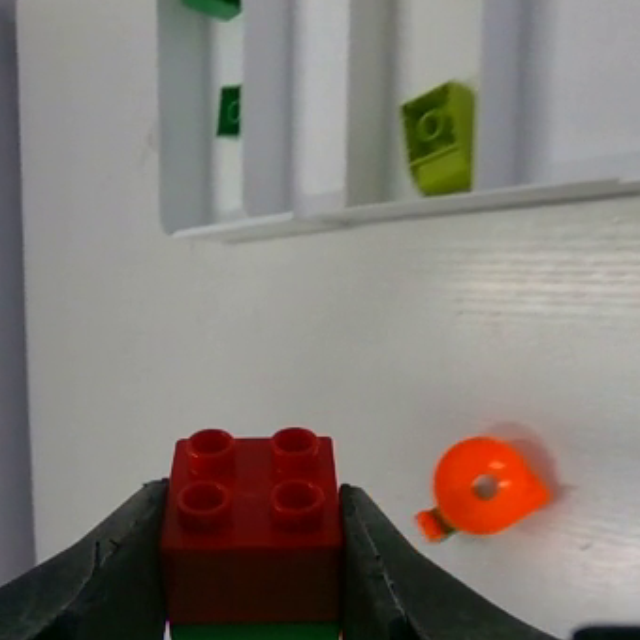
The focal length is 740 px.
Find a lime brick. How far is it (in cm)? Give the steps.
Position in the image: (433, 136)
Endpoints: (435, 87), (449, 195)
Size in pixels = sqrt((449 - 435)^2 + (195 - 87)^2) = 109 px
Physical size: about 5.1 cm
Distance from the camera = focal length * physical size / size in pixels = 740 * 5.1 / 109 = 34.6 cm
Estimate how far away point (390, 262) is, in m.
0.41
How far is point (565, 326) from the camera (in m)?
0.34
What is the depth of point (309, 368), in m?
0.47
